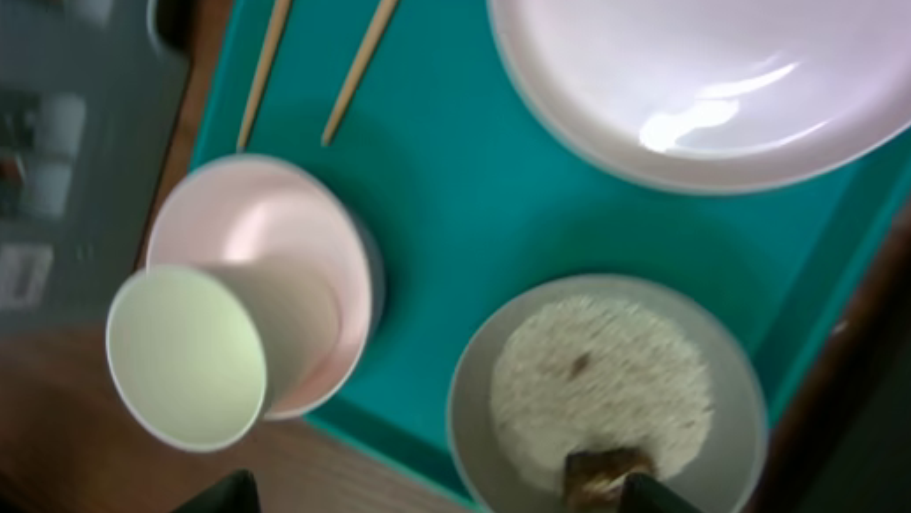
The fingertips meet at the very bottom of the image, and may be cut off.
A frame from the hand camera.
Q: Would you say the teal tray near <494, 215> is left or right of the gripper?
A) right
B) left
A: A
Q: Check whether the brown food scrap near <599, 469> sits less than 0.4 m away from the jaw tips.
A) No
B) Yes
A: B
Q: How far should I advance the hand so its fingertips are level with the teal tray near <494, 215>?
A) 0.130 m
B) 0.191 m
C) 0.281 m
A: B
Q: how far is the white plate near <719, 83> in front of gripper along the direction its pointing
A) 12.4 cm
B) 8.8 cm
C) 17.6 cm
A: C
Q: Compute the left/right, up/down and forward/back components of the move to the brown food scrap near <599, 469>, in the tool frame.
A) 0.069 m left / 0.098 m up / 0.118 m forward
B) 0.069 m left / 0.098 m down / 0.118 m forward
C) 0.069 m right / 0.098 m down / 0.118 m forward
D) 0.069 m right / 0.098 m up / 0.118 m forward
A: C
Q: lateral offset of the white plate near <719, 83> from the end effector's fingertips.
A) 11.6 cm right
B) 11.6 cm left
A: A
